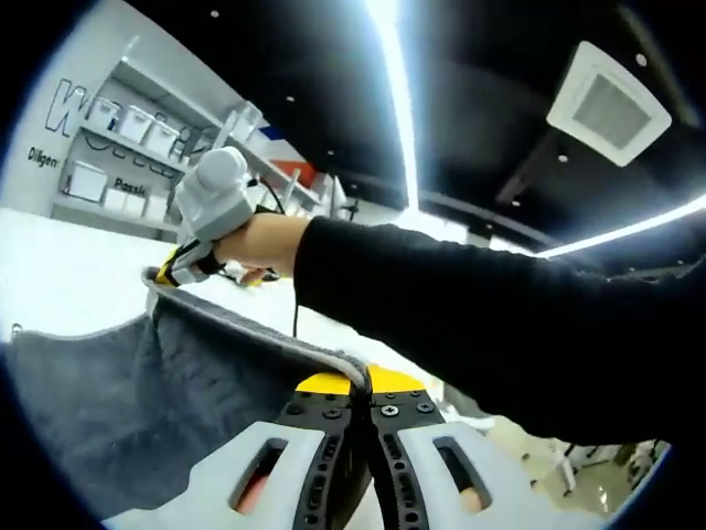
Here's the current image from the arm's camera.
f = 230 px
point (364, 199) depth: 5.9 m.
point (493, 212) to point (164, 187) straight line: 5.5 m.
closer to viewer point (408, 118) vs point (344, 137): Point (408, 118).
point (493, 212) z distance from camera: 4.1 m.
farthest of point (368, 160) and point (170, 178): Point (368, 160).
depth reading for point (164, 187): 1.9 m.
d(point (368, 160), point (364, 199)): 2.1 m.
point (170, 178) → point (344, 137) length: 2.6 m.
